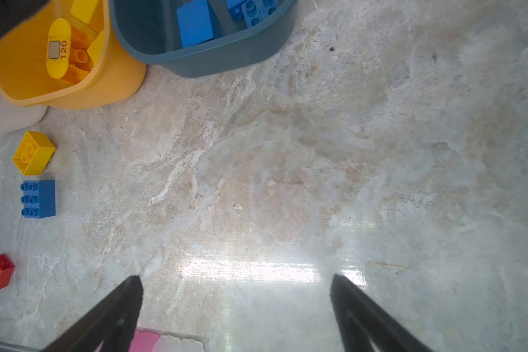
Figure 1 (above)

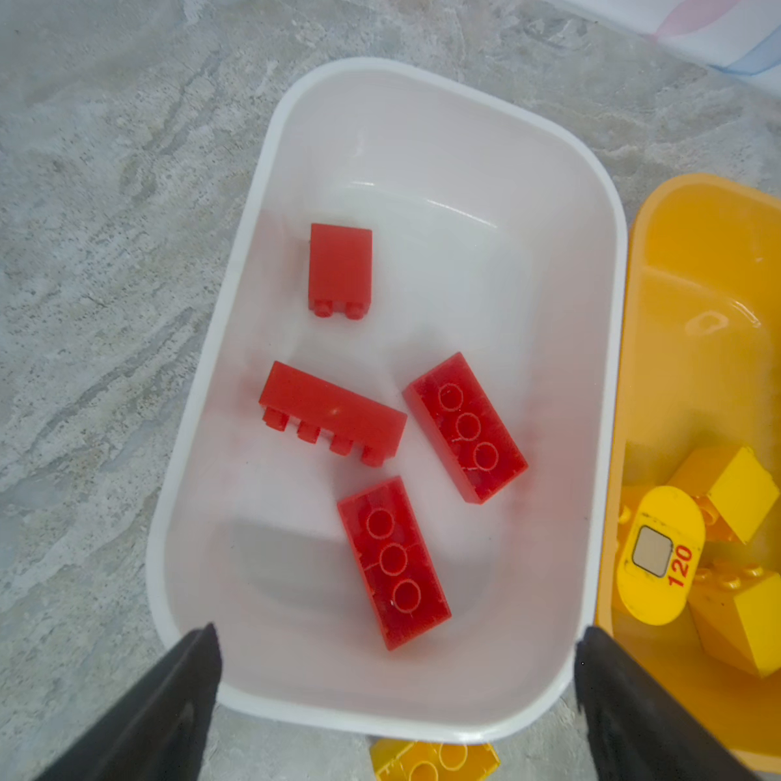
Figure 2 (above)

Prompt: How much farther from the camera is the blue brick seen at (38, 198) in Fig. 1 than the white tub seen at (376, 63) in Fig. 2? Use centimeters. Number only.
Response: 8.0

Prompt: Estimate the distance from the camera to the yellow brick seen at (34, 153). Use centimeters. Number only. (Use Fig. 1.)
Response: 26.9

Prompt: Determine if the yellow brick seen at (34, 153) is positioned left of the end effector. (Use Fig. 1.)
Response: yes

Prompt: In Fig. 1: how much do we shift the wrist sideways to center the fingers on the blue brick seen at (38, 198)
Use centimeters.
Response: 26.3 left

